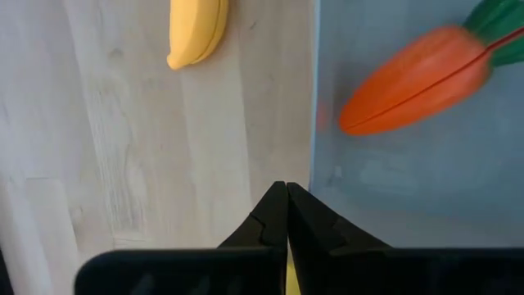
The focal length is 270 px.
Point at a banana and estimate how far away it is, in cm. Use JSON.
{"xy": [197, 30], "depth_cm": 15.5}
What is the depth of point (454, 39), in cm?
11.6
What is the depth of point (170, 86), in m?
0.194
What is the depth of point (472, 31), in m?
0.117
